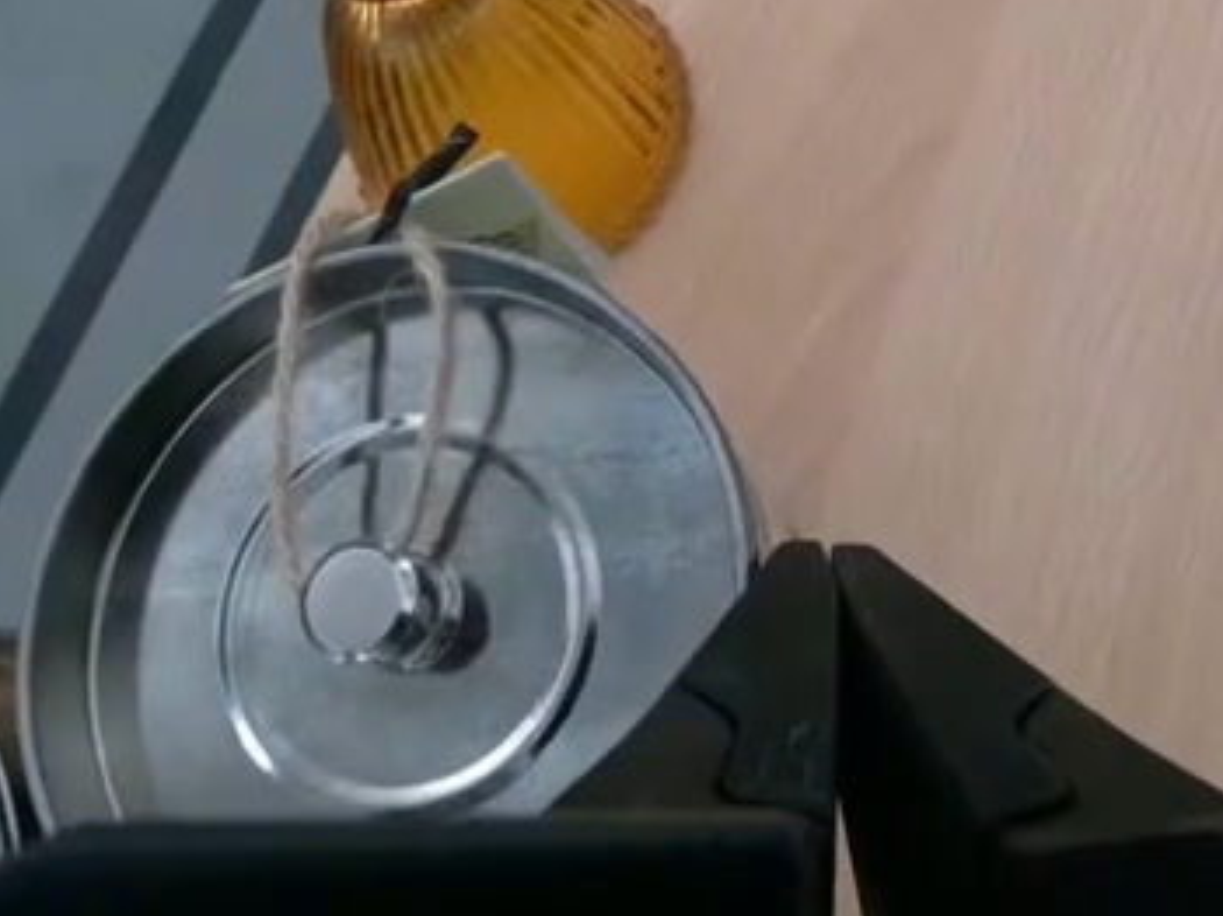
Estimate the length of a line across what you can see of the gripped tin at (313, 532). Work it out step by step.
Actual size ~ 7.1 cm
Endpoints: (49, 538), (755, 522)
Size in the image = sqrt((755 - 49)**2 + (538 - 522)**2) = 706 px
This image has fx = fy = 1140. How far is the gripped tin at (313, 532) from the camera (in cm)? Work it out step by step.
Depth = focal length * actual size / size in the image = 1140 * 7.1 / 706 = 11.5 cm
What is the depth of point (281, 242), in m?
1.428
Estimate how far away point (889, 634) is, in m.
0.083
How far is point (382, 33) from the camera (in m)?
0.174
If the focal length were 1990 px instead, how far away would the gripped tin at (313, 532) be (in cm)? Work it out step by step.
Depth = focal length * actual size / size in the image = 1990 * 7.1 / 706 = 20.0 cm
